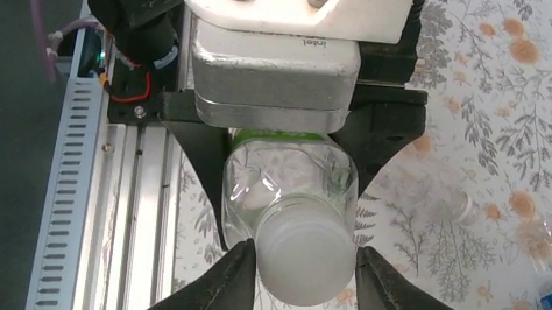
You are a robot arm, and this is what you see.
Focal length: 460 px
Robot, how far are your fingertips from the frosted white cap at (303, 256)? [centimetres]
0.3 cm
